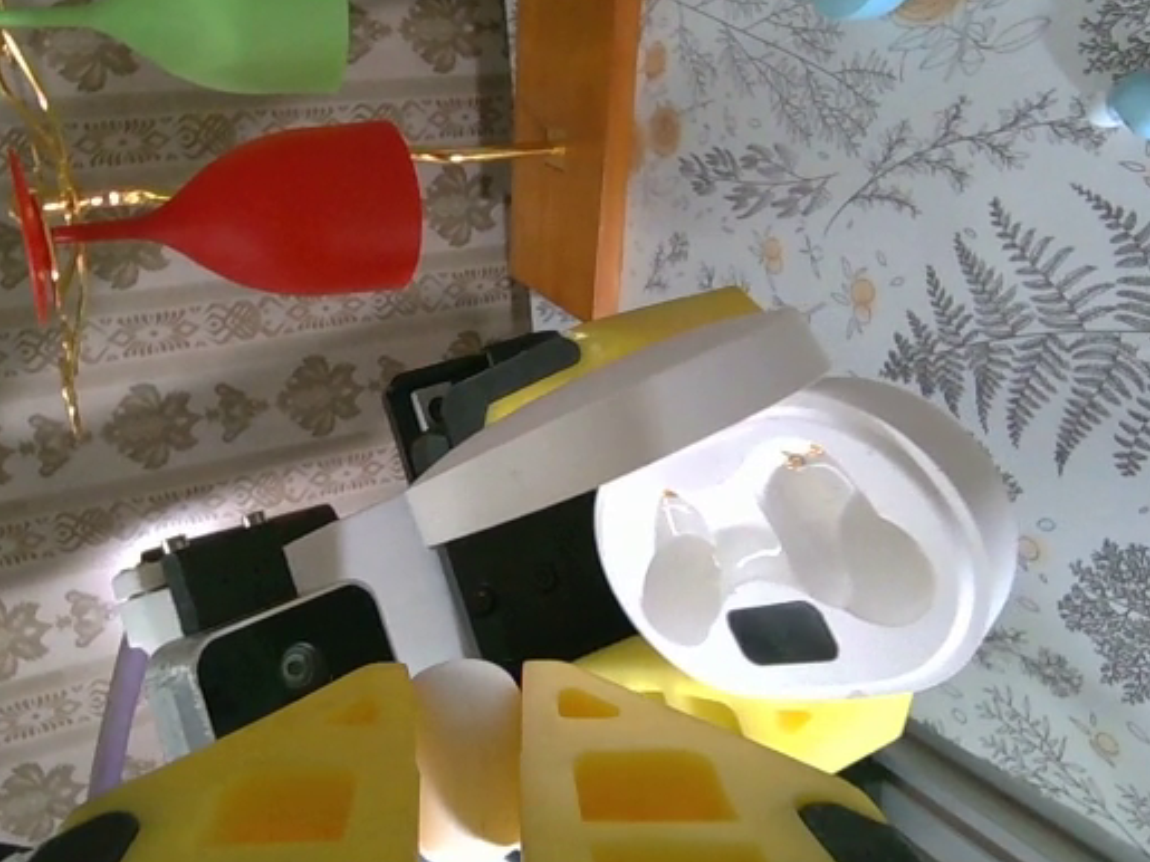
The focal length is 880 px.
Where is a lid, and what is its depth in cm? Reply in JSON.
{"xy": [688, 387], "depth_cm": 8.5}
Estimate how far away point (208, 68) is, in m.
0.428
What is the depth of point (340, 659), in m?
0.164
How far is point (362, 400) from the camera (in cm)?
73.5
